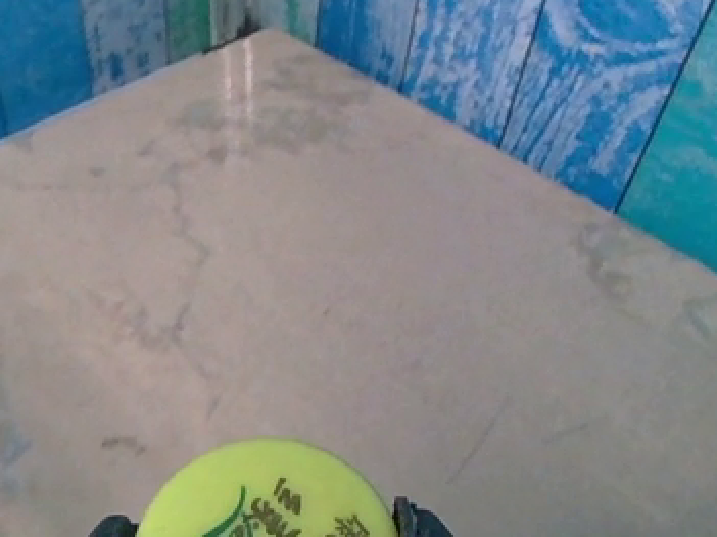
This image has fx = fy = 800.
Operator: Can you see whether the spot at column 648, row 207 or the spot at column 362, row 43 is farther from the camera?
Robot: spot at column 362, row 43
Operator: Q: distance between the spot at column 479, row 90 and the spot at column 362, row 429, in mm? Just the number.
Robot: 296
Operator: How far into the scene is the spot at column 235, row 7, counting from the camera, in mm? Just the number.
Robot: 696
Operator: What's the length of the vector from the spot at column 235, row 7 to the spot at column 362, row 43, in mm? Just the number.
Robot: 130
